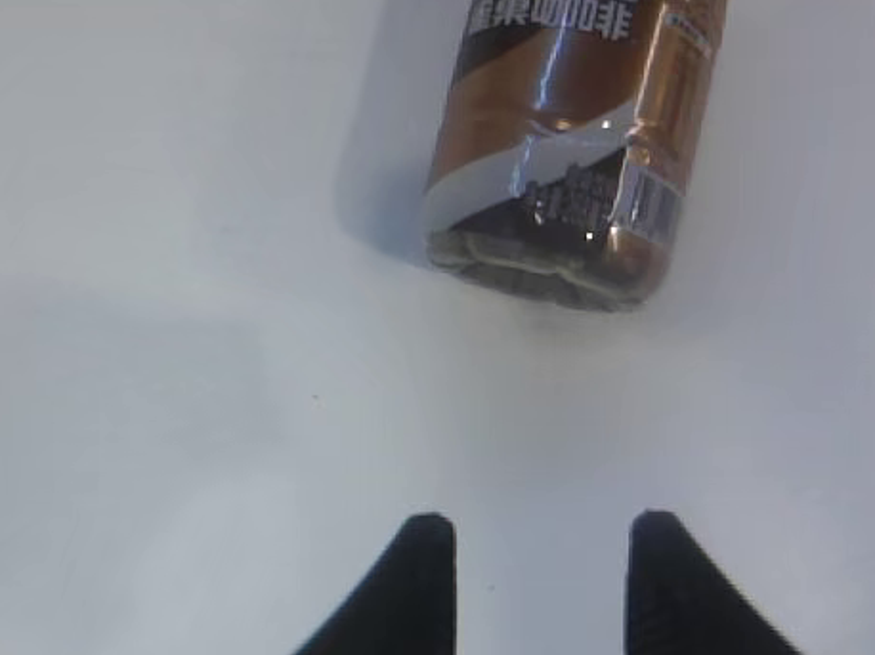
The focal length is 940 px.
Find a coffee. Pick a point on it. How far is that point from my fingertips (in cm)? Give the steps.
Where the fingertips would meet: pixel (543, 581), depth: about 12.0 cm
Coffee: pixel (572, 98), depth: about 18.9 cm
Ahead = object depth - fingertip depth = 18.9 - 12.0 = 6.9 cm
Right of the fingertips: about 0.7 cm
Down from the fingertips: about -7.9 cm
Straight-line distance = sqrt(ahead^2 + right^2 + down^2) = sqrt(6.9^2 + 0.7^2 + (-7.9)^2) = 10.5 cm
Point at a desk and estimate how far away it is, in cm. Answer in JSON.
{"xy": [144, 291], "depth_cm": 23.5}
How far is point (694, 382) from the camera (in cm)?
25.3
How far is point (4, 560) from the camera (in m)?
0.229
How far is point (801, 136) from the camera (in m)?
0.258
